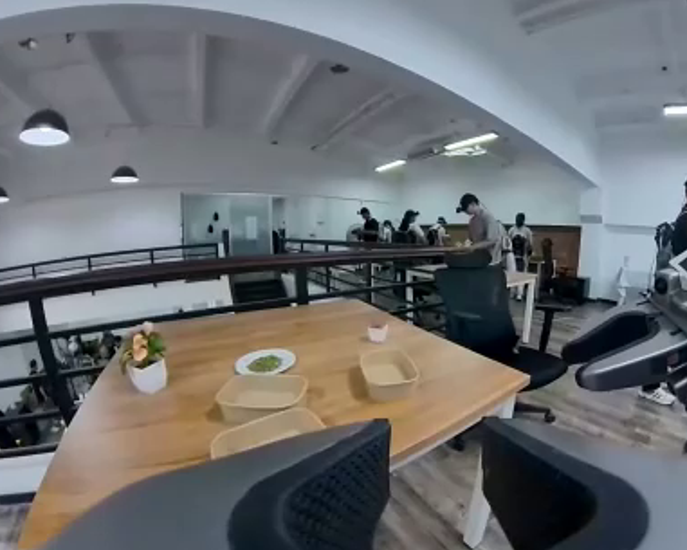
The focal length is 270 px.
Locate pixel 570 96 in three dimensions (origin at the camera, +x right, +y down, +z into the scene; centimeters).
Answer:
(284.2, -256.0, 244.2)

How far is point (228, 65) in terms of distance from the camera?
3.67m

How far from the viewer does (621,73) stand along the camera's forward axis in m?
1.80

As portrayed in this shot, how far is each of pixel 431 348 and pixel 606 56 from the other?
4.05 metres

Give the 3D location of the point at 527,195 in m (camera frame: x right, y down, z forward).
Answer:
(3.462, -1.634, 4.349)

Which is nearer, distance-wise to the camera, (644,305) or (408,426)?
(644,305)

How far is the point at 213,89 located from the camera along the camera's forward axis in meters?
4.29

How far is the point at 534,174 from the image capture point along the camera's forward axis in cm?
419.8

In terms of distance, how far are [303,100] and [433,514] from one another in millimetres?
5675

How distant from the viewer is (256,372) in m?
0.69

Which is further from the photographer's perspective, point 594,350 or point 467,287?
point 467,287

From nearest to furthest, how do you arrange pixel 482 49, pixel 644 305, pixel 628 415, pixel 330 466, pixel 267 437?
pixel 330 466 < pixel 644 305 < pixel 267 437 < pixel 628 415 < pixel 482 49

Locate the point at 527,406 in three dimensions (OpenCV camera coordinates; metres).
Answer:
(1.078, 0.834, 1.296)

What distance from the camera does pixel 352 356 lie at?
769 millimetres

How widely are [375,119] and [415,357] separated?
5.56 meters

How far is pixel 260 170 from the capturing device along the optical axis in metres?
6.31

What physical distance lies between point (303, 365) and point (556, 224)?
518.3 cm

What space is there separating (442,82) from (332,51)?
78.8 centimetres

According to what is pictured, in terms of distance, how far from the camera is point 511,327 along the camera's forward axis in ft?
4.65

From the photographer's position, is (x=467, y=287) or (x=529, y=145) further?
(x=529, y=145)

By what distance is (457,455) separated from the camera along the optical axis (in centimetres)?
115.0

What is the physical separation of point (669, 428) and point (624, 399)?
0.41 meters

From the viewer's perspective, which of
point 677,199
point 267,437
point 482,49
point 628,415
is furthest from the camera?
point 677,199
